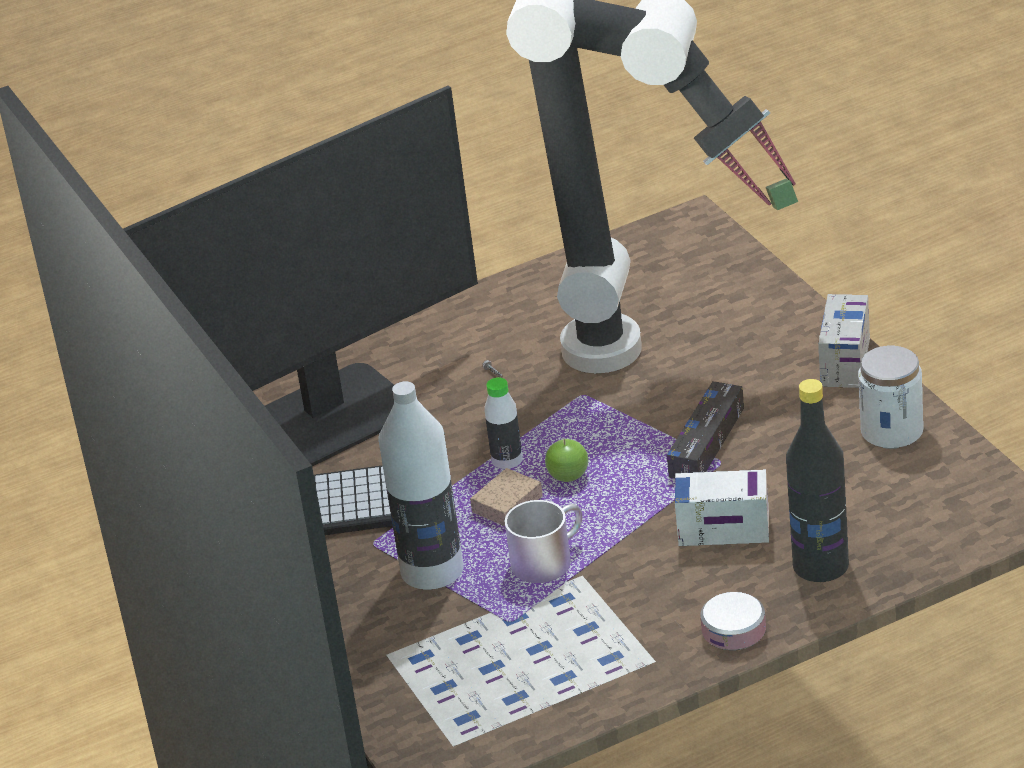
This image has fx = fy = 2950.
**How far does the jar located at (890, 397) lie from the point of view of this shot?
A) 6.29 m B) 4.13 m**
B

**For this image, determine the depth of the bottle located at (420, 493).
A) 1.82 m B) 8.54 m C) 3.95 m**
C

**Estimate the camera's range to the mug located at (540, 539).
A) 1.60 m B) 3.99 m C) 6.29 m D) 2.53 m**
B

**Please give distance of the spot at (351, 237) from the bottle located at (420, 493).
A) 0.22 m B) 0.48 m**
B

